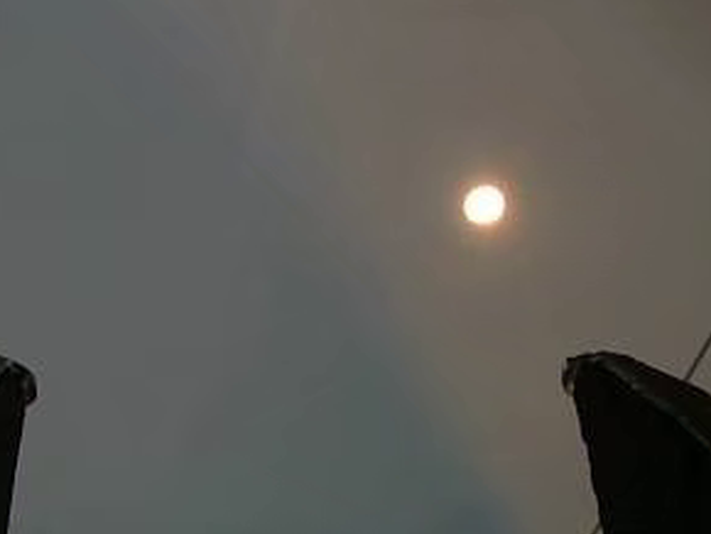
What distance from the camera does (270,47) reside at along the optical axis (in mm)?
609

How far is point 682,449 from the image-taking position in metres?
0.091

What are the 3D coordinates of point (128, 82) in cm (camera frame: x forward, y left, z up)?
(61.6, 14.3, 11.8)

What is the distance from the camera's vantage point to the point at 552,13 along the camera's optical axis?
0.600m

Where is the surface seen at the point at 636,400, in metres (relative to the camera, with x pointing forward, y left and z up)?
(0.100, -0.027, -0.013)

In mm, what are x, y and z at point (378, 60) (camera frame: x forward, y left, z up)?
(614, -14, 128)

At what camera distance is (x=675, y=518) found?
92 mm

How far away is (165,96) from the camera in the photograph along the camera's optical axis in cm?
62.2

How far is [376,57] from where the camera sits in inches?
24.16

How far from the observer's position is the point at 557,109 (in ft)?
2.074

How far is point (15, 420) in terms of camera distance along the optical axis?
105mm

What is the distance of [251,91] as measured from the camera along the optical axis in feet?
2.043
